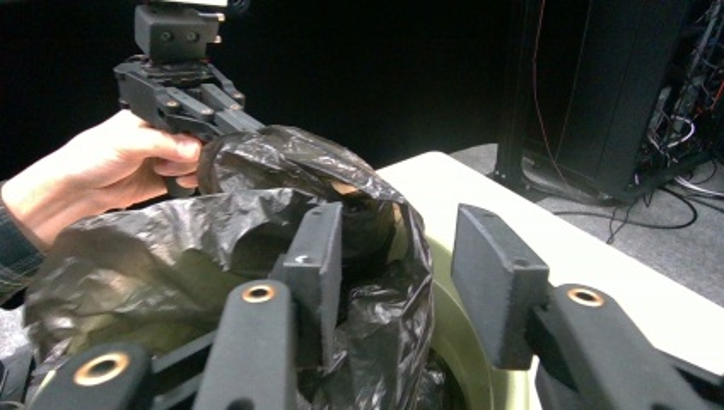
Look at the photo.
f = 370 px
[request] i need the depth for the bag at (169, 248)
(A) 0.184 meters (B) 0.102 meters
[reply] (B)
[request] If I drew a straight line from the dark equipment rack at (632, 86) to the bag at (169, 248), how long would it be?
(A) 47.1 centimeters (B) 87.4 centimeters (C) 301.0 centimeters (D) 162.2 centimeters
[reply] (D)
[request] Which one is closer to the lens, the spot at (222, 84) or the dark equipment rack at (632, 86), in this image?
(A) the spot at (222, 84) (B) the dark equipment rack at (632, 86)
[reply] (A)
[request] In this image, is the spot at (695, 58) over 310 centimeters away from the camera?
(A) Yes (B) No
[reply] (B)
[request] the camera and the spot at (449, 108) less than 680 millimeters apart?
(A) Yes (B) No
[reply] (B)
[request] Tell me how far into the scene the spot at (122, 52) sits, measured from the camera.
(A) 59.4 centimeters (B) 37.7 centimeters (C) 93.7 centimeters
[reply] (C)
